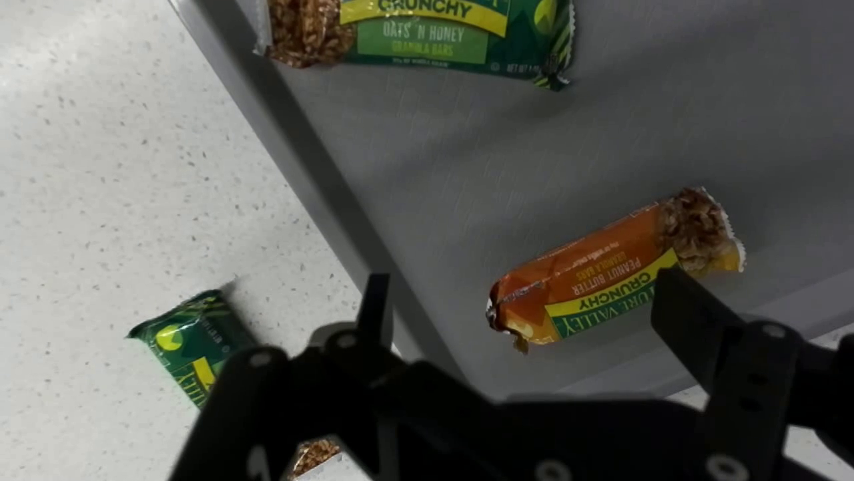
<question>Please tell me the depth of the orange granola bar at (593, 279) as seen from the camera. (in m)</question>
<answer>The orange granola bar at (593, 279) sits about 0.236 m away.</answer>
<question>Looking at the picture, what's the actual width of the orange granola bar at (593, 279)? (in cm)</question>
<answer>Close to 4.2 cm.</answer>
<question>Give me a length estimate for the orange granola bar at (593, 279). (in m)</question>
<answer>Around 0.123 m long.</answer>
